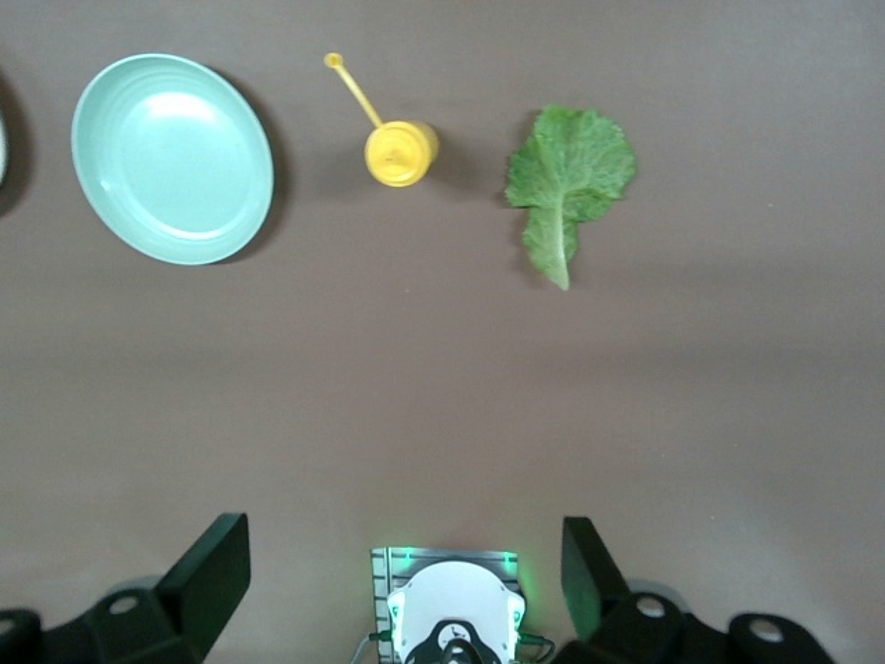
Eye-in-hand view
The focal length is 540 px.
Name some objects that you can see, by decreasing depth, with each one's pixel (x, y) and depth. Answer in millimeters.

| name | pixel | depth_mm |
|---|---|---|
| turquoise plate | [166, 151] | 543 |
| green lettuce leaf | [573, 165] | 516 |
| yellow measuring spoon | [397, 152] | 391 |

